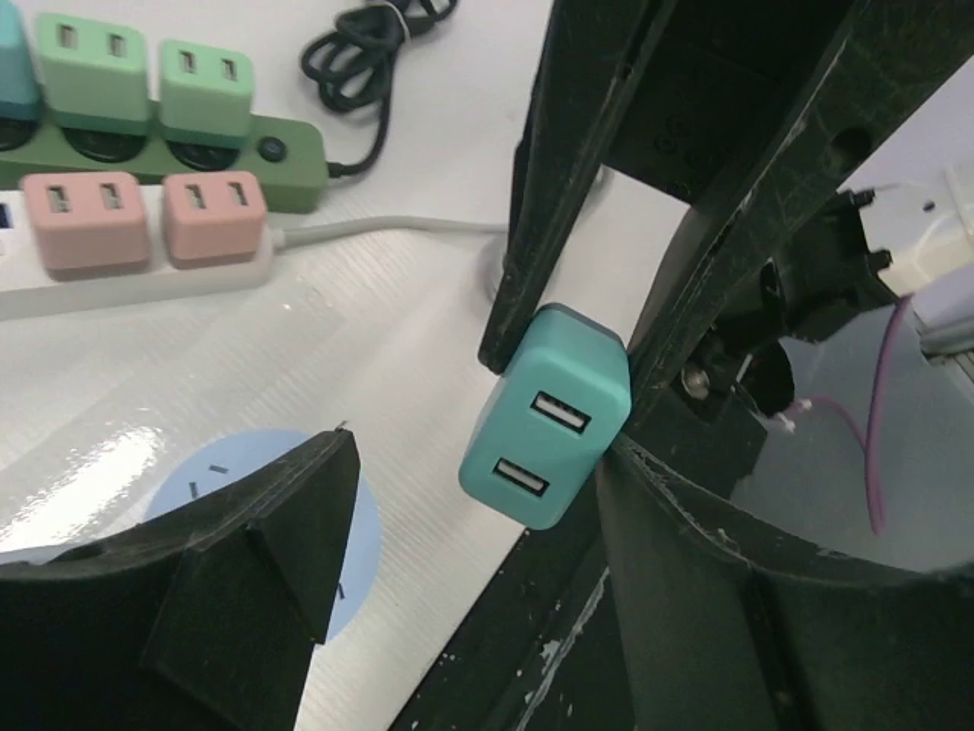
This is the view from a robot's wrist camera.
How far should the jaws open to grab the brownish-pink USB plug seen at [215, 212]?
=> 4.1 cm
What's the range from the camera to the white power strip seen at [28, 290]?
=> 25.5 cm
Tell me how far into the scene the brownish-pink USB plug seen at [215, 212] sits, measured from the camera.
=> 25.7 cm
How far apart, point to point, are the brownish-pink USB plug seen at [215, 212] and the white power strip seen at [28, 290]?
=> 8.8 cm
